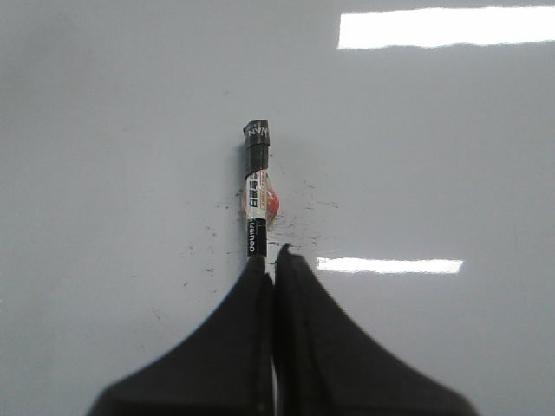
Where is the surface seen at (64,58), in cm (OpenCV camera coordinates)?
(-19.0, -11.6, 38.1)

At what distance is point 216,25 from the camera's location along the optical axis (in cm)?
38.5

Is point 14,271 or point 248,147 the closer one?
point 248,147

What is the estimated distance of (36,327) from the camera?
0.328 m

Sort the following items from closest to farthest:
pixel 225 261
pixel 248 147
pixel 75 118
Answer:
pixel 248 147 → pixel 225 261 → pixel 75 118

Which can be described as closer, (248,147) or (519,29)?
(248,147)

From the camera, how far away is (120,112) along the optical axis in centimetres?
36.8

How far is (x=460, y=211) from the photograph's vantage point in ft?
1.128

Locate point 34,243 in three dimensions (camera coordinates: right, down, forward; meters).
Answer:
(-0.195, 0.043, 0.343)

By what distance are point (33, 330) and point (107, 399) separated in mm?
329

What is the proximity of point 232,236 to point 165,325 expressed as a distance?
0.084m

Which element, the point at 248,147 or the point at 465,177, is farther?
the point at 465,177

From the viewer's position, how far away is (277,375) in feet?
0.346

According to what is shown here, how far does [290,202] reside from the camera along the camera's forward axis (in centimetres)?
34.8

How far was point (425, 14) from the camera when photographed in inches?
15.08

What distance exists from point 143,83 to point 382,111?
8.23 inches

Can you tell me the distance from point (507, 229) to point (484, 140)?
0.245 ft

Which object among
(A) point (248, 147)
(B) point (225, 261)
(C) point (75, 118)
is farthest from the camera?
(C) point (75, 118)

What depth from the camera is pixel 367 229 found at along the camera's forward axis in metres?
0.342

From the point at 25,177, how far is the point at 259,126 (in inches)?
8.03

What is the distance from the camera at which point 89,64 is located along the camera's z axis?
379 mm

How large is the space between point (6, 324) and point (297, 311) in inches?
12.94

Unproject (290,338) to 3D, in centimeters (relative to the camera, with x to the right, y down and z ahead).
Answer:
(0.3, 3.1, 8.9)
